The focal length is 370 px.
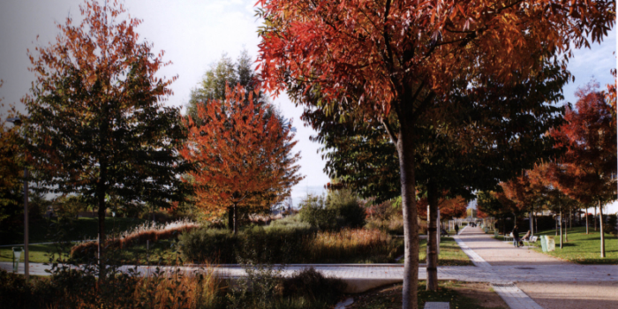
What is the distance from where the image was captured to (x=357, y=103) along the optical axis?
5977 millimetres

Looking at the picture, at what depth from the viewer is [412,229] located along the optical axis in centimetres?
522

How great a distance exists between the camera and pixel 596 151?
14.0 meters

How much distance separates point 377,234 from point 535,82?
1227 centimetres

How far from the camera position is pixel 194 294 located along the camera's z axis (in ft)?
23.3

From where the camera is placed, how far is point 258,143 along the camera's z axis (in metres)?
16.1

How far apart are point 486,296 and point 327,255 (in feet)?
25.7

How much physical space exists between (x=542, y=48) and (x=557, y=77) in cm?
237

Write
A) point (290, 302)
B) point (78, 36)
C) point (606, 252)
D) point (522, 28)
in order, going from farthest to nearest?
point (606, 252), point (78, 36), point (290, 302), point (522, 28)

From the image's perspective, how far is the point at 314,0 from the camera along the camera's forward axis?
17.5ft

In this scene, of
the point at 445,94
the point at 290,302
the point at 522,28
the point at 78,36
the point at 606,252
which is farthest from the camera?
the point at 606,252

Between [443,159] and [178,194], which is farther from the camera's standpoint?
[178,194]

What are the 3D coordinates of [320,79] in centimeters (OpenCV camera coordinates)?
(16, -109, 540)

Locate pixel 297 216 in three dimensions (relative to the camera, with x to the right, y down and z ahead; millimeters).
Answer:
(-690, 3893, 23391)

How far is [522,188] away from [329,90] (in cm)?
2473

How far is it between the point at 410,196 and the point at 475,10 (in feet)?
8.44

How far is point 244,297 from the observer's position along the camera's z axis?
24.9 ft

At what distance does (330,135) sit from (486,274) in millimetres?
7071

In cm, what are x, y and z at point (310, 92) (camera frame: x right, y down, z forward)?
(2, -113, 677)

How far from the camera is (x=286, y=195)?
751 inches

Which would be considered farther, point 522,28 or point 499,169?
point 499,169

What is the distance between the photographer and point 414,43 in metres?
5.09

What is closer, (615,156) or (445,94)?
(445,94)
